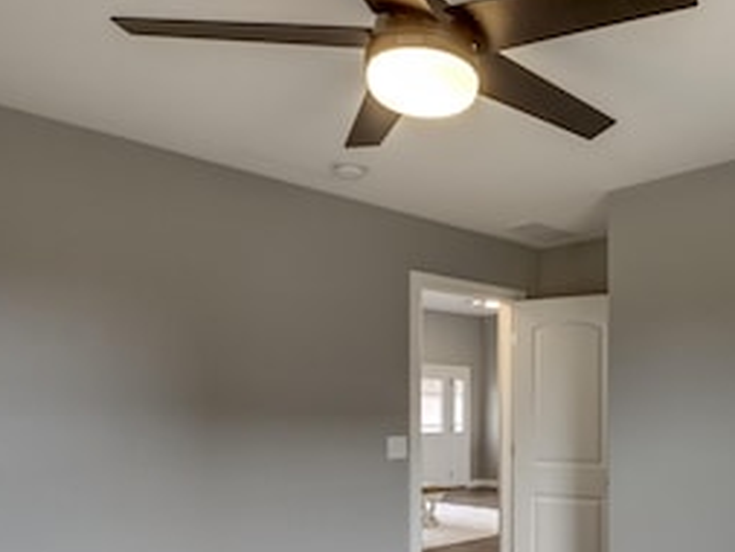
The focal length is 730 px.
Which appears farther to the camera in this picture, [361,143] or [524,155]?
[524,155]

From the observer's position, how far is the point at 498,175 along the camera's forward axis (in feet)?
11.2

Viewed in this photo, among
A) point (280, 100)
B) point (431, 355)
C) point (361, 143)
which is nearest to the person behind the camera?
point (361, 143)

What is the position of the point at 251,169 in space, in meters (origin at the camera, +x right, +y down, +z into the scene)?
(-0.46, -0.44, 3.70)

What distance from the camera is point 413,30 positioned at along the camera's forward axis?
5.56 feet

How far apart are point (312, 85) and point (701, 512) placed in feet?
7.35

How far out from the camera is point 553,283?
459 cm

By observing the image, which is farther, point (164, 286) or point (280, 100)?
point (164, 286)

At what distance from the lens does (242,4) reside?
2251 millimetres

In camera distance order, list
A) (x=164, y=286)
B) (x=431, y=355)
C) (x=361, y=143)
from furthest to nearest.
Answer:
(x=431, y=355) → (x=164, y=286) → (x=361, y=143)

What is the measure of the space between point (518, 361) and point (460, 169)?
1584mm

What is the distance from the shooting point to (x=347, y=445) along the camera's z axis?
3767 mm

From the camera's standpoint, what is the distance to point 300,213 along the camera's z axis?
12.6ft

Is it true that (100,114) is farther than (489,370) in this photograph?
No

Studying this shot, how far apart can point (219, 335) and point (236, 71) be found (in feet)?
4.08

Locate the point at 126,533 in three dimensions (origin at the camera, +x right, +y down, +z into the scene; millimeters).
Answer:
(-915, 1048, 3128)

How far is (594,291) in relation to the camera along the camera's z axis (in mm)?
4332

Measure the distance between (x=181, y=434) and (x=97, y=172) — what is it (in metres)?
1.07

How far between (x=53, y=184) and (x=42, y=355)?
2.12 feet

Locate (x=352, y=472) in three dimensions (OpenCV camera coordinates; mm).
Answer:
(-53, 1012, 3763)

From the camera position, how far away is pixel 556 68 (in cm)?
235

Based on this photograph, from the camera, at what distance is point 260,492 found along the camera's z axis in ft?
11.4

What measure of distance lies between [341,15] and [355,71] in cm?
34
